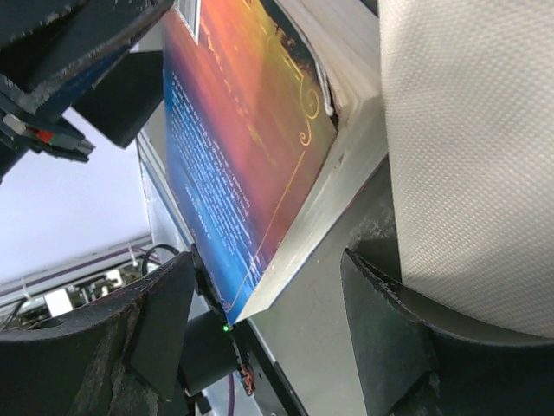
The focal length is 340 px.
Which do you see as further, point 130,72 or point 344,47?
point 130,72

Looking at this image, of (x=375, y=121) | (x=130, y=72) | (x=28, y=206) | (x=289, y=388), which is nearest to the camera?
(x=375, y=121)

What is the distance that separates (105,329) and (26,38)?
0.127 m

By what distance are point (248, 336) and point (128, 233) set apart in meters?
0.407

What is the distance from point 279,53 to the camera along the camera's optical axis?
99 mm

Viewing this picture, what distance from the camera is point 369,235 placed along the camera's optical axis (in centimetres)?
13.4

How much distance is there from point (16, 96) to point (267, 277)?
12.7cm

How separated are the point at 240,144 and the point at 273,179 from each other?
0.026 meters

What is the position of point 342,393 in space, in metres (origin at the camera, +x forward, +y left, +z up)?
(0.200, -0.039, -0.109)

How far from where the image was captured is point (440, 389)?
6.3 centimetres

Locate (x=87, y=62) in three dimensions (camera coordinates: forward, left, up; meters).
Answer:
(0.136, 0.077, 0.060)

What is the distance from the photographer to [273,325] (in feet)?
0.852

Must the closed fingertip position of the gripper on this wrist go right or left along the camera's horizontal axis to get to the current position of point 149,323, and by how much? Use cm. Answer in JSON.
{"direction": "left", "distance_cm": 3.1}

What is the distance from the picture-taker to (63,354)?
2.11 inches

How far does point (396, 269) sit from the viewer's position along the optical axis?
0.422 feet

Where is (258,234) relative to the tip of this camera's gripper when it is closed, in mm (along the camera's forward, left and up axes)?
(5, 5, 10)

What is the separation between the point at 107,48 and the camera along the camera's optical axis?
0.141 meters

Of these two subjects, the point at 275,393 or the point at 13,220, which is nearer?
the point at 275,393

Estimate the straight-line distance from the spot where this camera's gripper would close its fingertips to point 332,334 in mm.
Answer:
69

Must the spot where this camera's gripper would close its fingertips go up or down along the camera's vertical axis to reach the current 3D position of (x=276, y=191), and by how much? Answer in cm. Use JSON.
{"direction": "up", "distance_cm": 2.7}

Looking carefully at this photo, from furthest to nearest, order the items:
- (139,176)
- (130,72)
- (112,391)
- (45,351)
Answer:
1. (139,176)
2. (130,72)
3. (112,391)
4. (45,351)

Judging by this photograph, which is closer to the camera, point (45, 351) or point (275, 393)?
point (45, 351)

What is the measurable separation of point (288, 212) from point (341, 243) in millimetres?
39

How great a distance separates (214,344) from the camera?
305 millimetres

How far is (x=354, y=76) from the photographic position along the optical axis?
86 mm

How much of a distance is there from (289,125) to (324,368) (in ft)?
0.538

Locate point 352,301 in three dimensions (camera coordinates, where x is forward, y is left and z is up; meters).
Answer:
(0.127, -0.028, -0.034)
